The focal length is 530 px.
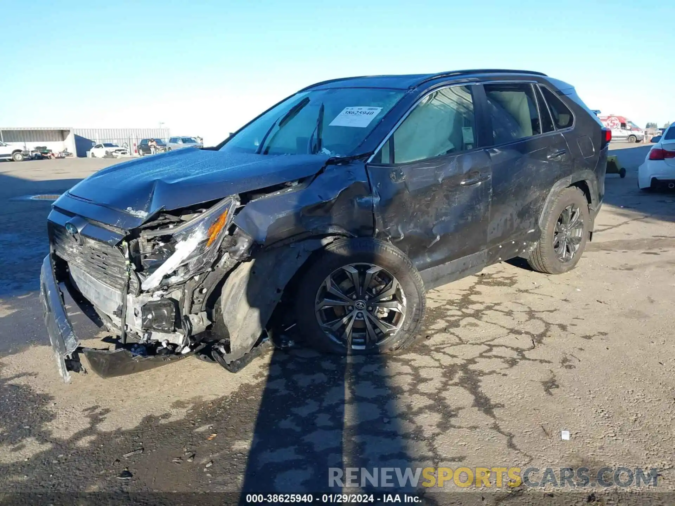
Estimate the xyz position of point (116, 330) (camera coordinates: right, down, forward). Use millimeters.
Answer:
(-1444, 508, 3471)

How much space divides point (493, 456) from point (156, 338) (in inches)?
79.1

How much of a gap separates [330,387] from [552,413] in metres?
1.34

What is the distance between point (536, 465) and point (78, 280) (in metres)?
3.14

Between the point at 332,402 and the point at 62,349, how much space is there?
1.68 meters

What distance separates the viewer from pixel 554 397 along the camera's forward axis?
325 cm

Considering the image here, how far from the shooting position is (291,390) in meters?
3.42

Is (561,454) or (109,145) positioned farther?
(109,145)

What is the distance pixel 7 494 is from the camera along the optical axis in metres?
2.57

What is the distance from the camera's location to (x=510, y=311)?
15.4 feet

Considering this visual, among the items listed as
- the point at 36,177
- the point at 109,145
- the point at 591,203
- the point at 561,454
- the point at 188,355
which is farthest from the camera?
the point at 109,145

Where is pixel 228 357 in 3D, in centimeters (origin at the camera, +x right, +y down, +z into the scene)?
(-67, 64, 328)

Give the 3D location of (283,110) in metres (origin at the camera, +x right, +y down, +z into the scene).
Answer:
(-0.50, -1.33, 4.97)

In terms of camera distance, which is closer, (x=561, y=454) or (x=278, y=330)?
(x=561, y=454)

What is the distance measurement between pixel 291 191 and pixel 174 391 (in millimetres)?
1521

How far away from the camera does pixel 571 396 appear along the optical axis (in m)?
3.26

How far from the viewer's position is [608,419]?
119 inches

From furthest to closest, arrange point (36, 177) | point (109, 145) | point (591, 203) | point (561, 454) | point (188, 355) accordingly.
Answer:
point (109, 145) > point (36, 177) > point (591, 203) > point (188, 355) > point (561, 454)

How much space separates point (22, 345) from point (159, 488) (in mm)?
2466

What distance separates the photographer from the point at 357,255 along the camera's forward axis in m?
3.63

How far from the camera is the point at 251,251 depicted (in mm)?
3260

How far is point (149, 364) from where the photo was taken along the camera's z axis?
3188 millimetres

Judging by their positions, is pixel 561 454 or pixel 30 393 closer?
pixel 561 454
